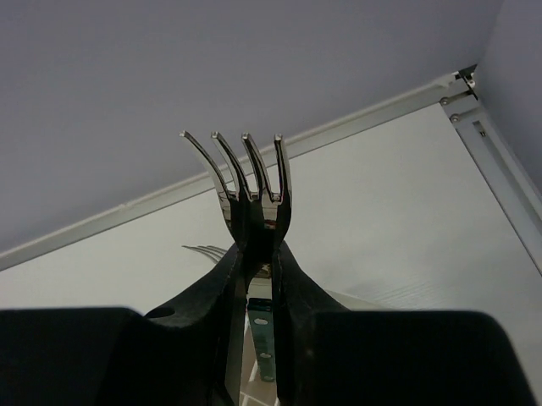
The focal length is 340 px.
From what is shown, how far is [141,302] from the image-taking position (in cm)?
46.8

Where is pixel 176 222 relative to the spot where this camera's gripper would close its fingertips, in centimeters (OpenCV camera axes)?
(-13.7, 0.7, 34.8)

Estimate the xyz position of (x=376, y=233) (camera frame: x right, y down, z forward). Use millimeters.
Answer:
(127, 35, 410)

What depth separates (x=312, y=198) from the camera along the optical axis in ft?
1.474

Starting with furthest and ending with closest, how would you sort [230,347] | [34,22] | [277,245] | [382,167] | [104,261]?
[104,261], [382,167], [34,22], [277,245], [230,347]

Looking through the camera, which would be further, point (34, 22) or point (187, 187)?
point (187, 187)

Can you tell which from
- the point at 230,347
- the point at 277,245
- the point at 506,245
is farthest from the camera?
the point at 506,245

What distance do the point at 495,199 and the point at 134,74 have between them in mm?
419

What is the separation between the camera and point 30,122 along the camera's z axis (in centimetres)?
34.9

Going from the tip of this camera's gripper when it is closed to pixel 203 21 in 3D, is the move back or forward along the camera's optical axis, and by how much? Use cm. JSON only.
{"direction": "forward", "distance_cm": 14.7}

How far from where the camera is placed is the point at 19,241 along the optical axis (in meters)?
0.566

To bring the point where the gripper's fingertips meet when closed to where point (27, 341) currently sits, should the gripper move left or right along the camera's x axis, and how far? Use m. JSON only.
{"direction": "left", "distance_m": 0.019}

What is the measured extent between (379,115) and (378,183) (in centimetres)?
10.2

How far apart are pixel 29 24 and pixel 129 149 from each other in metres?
0.181

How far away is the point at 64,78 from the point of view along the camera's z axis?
312mm

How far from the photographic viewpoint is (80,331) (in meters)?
0.033

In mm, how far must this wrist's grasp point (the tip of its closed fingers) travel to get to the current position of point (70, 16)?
258

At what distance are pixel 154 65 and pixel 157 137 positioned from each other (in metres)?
0.113

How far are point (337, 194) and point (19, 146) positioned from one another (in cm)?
38.3

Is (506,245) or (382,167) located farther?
(382,167)

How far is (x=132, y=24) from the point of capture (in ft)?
0.925

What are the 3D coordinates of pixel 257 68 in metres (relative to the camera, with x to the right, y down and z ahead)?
(-0.017, -0.148, 0.361)

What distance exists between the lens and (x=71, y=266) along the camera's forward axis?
525mm

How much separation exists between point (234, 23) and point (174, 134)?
16.7cm

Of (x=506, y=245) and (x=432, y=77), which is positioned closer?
(x=506, y=245)

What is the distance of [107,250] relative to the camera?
1.690 ft

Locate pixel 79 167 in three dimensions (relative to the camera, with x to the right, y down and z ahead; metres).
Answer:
(-0.255, -0.050, 0.437)
